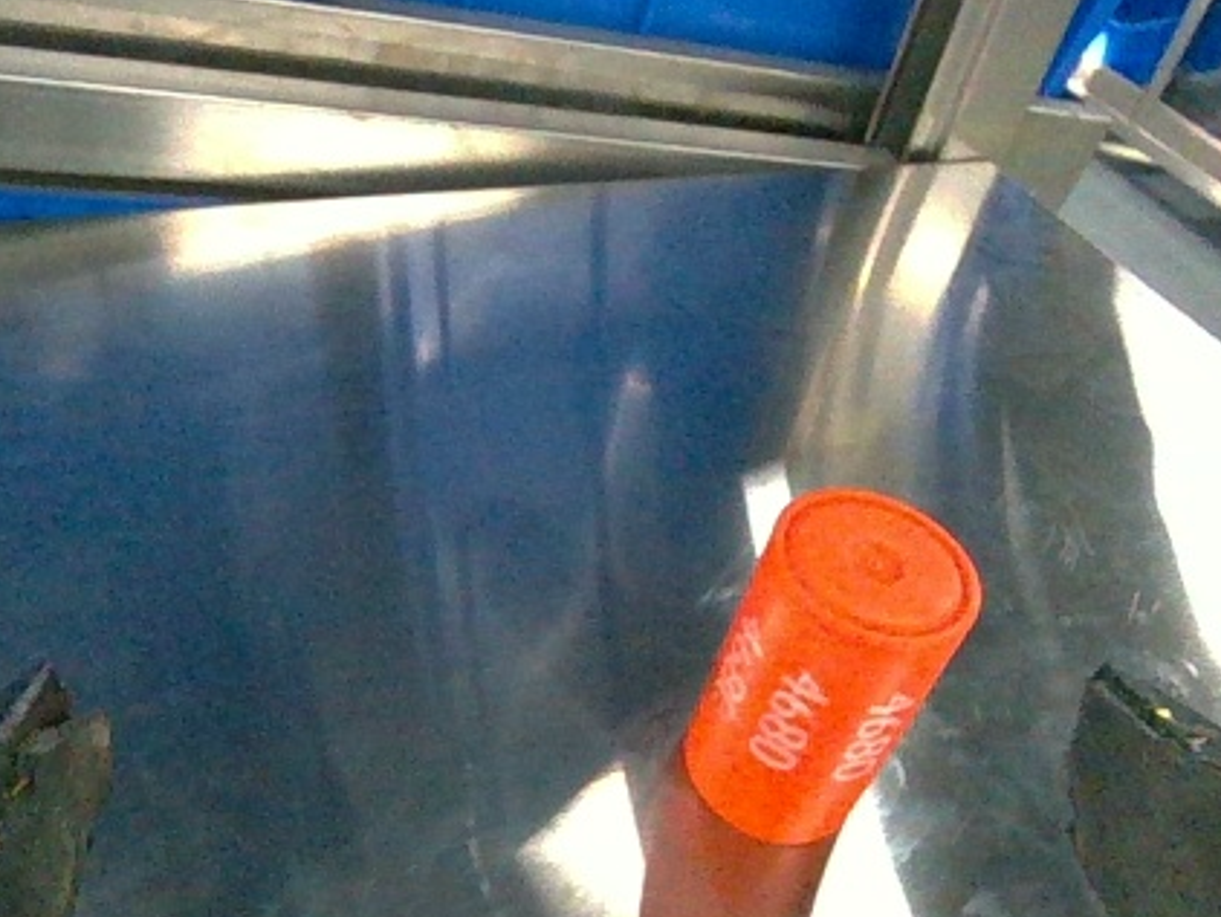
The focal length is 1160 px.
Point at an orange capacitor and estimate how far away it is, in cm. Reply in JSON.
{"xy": [863, 600], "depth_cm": 25.0}
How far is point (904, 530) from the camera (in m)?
0.27
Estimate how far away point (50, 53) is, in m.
0.47
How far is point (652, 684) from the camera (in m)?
0.33
